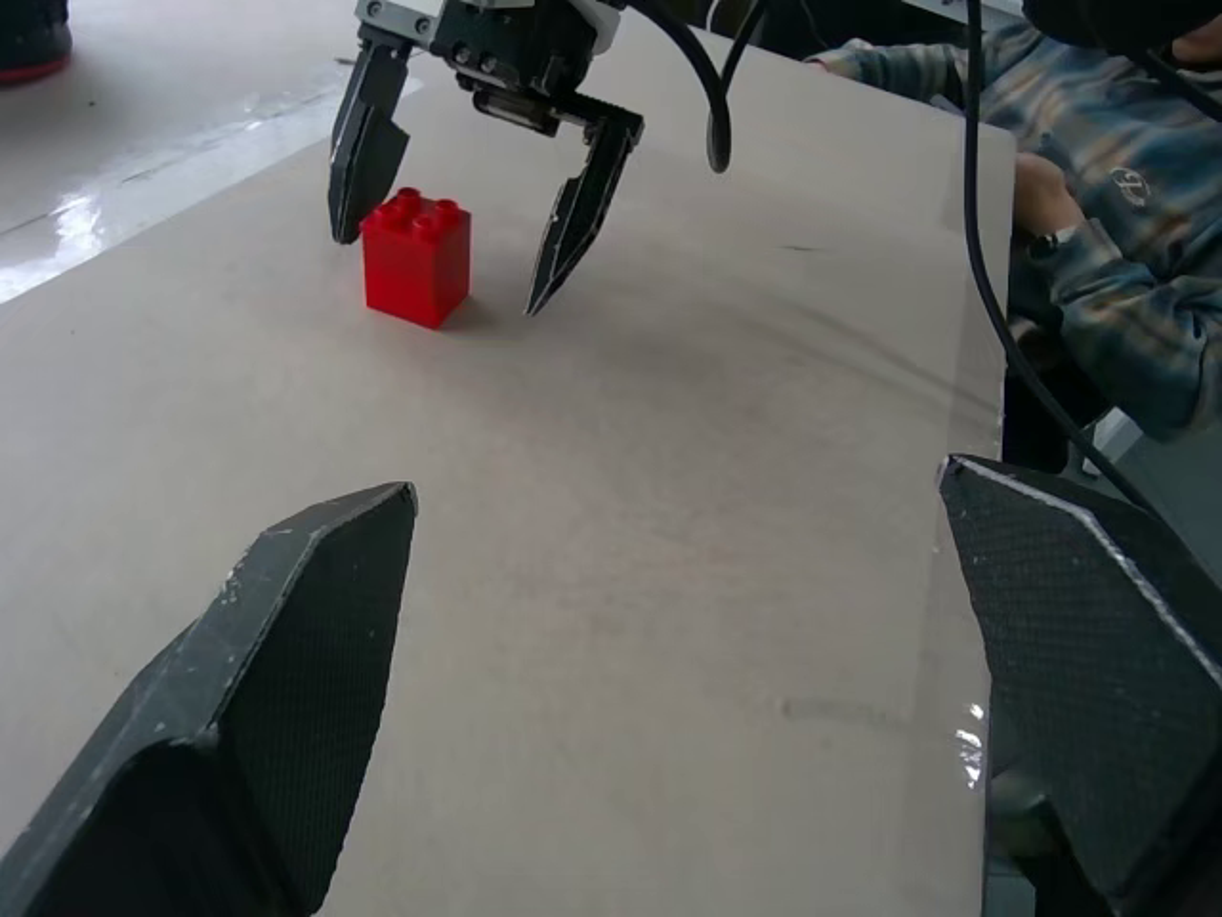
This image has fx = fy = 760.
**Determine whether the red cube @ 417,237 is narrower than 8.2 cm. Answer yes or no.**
yes

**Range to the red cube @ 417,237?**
I'd estimate 27.6 cm.

